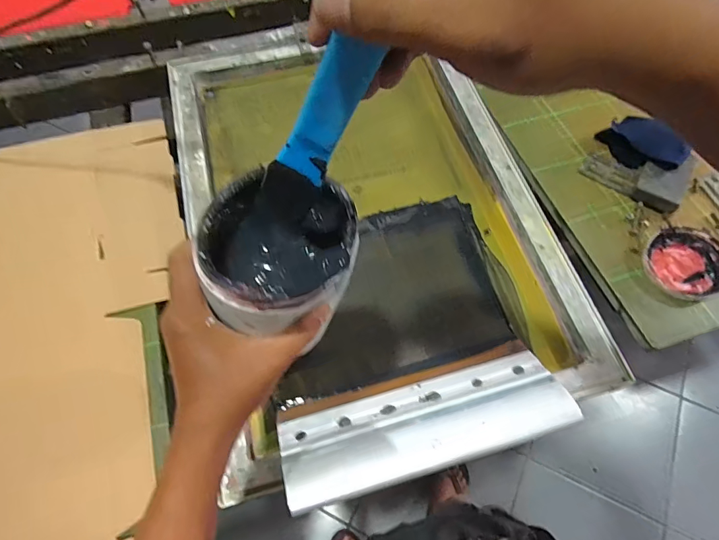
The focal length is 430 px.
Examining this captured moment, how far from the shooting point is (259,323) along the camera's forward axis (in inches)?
10.74

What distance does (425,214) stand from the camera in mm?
617

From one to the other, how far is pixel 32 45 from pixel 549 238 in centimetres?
92.8

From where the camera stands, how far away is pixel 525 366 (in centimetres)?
48.8

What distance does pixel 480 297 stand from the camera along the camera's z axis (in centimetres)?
56.2

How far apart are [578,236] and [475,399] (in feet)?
1.01

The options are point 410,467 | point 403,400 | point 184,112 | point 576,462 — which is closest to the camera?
point 410,467

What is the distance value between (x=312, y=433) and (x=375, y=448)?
0.07 m

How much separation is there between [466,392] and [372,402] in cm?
10.2

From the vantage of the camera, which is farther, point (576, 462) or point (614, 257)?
point (576, 462)

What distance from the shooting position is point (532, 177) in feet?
2.17

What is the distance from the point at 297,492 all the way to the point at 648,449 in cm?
135.2

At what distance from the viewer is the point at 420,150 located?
2.187 ft

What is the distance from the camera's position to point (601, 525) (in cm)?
125.7

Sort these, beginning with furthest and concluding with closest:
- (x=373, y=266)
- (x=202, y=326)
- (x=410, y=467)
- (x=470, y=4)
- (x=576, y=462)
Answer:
(x=576, y=462) > (x=373, y=266) > (x=410, y=467) > (x=202, y=326) > (x=470, y=4)

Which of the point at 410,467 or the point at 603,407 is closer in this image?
the point at 410,467

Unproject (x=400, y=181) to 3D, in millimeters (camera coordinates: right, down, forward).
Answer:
(61, -132, 647)

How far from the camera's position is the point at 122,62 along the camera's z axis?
0.73 m

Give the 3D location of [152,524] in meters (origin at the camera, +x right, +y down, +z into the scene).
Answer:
(-0.129, 0.158, 0.270)

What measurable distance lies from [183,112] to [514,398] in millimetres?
606

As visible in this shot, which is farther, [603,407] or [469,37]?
[603,407]

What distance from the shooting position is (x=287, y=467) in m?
0.42

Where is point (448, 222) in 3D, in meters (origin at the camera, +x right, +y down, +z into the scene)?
(0.124, -0.066, 0.609)
